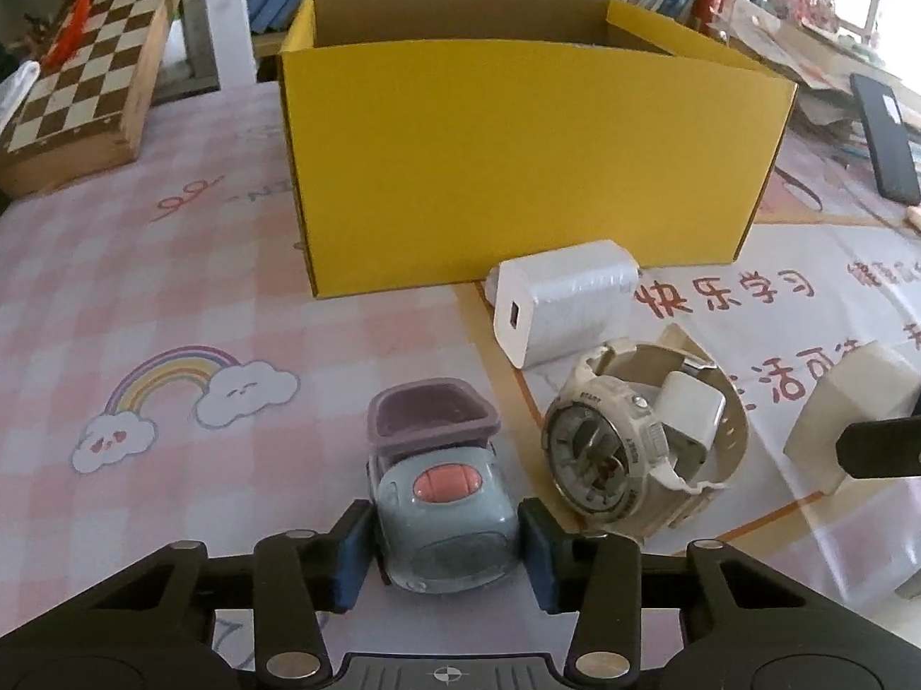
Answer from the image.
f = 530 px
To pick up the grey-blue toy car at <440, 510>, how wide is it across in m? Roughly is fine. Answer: 0.03 m
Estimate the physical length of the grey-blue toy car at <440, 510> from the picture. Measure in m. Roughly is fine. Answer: 0.06 m
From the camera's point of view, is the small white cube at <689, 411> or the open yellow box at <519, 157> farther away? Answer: the open yellow box
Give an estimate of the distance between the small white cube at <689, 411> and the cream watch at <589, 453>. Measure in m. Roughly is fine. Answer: 0.05 m
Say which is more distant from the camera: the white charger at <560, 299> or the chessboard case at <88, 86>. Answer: the chessboard case
